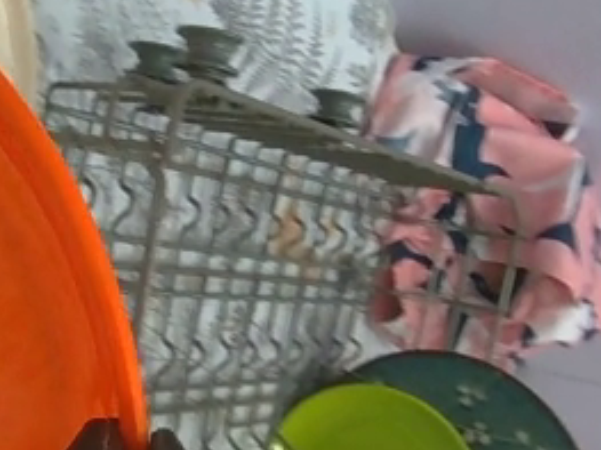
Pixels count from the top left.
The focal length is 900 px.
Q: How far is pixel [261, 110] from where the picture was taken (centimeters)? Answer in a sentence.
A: Looking through the camera, pixel [261, 110] is about 40.1 centimeters away.
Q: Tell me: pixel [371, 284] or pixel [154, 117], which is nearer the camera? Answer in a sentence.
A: Of pixel [371, 284] and pixel [154, 117], nearest the camera position is pixel [154, 117].
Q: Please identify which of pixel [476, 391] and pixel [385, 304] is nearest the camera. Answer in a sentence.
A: Of pixel [385, 304] and pixel [476, 391], the one nearer the lens is pixel [476, 391].
